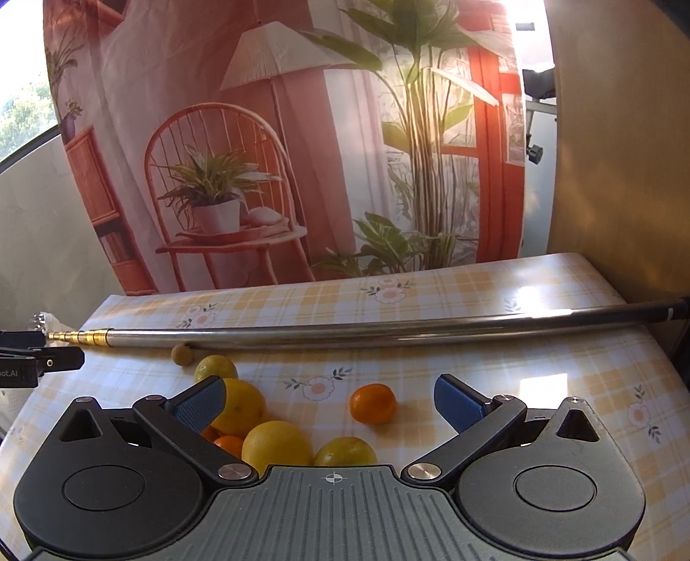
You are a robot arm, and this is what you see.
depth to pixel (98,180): 72 cm
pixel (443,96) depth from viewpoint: 49 cm
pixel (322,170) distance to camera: 64 cm
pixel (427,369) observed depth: 30 cm
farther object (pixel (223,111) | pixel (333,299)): pixel (223,111)
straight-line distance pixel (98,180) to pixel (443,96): 93 cm
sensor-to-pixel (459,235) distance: 65 cm
